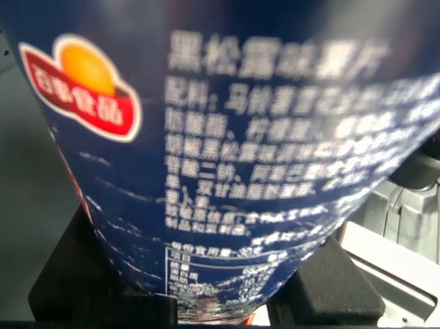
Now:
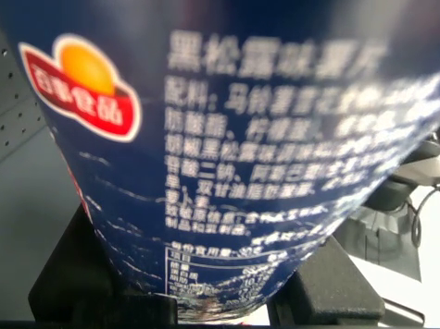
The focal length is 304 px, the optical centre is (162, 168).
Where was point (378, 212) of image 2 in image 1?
[404, 188]
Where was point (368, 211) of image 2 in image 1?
[393, 187]
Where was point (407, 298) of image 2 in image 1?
[421, 281]
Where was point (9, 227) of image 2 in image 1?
[2, 150]
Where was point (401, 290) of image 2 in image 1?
[417, 272]
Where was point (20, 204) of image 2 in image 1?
[17, 126]
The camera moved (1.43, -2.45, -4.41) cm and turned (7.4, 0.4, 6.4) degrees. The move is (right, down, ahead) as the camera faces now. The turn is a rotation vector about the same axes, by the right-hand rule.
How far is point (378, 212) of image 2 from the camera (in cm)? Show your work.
Match in image 1: (404, 188)
Lens distortion: small
Corrected for the turn = (404, 188) rotated by (-7.4, -0.4, -6.4) degrees = (406, 200)
Parallax in x = 406 - 378 = 28 px
Pixels from centre = 406 - 162 = 244 px
Depth = (focal length · move right - pixels from centre · move ahead) / parallax = (304 · 1.43 - 244 · (-4.41)) / 28 = (434.72 - (-1076.04)) / 28 = 1510.76 / 28 = 54.0 cm
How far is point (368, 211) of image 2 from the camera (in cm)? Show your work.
Match in image 1: (393, 187)
Lens distortion: small
Corrected for the turn = (393, 187) rotated by (-7.4, -0.4, -6.4) degrees = (395, 201)
Parallax in x = 395 - 368 = 27 px
Pixels from centre = 395 - 162 = 233 px
Depth = (focal length · move right - pixels from centre · move ahead) / parallax = (304 · 1.43 - 233 · (-4.41)) / 27 = (434.72 - (-1027.53)) / 27 = 1462.25 / 27 = 54.2 cm
